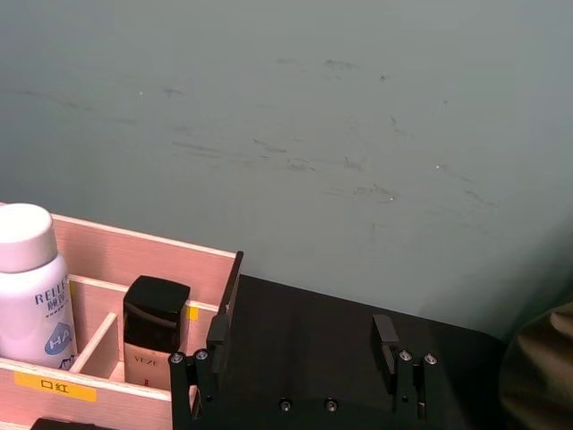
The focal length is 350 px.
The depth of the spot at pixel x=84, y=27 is 37.4 centimeters.
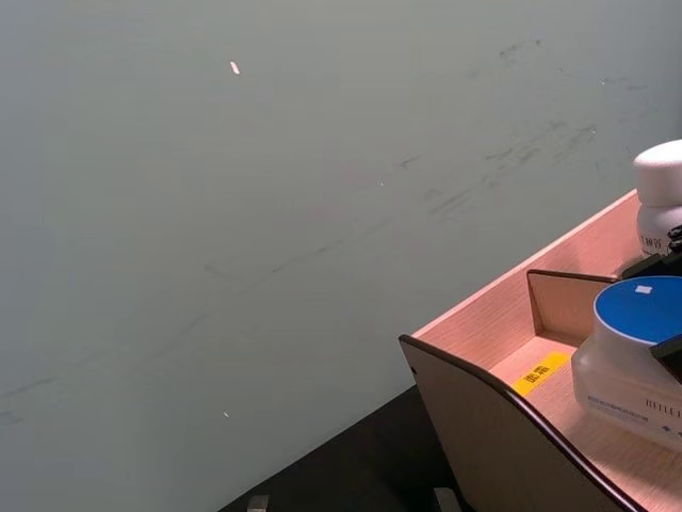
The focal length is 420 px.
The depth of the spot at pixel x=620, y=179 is 50.3 centimeters.
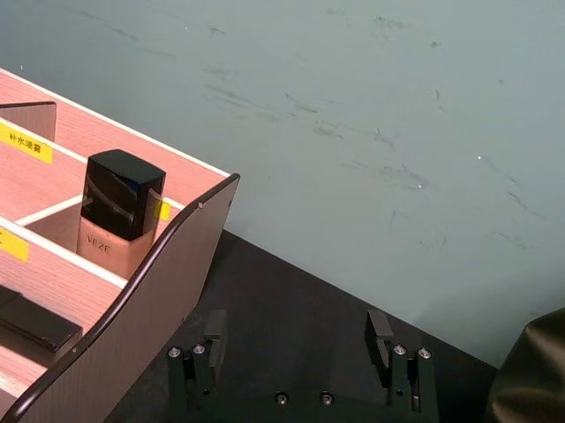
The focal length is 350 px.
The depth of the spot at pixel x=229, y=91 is 40.6 centimeters.
